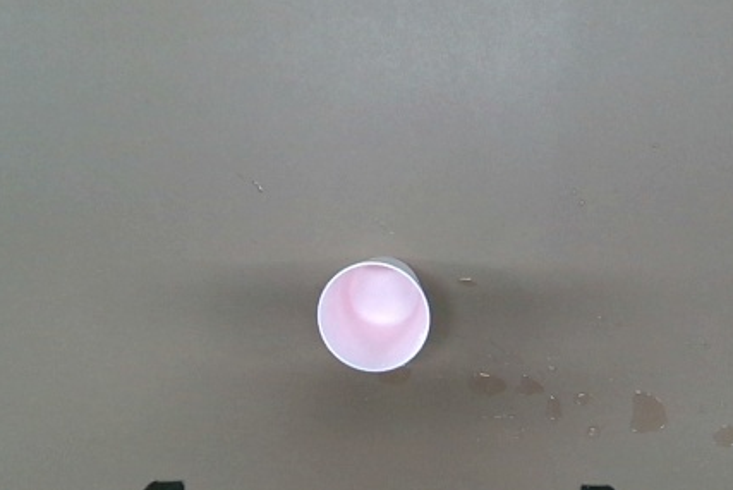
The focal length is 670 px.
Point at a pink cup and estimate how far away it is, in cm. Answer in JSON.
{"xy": [375, 310], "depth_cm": 52.4}
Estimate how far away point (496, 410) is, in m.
0.541
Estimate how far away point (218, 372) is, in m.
0.539
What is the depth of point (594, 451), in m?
0.545
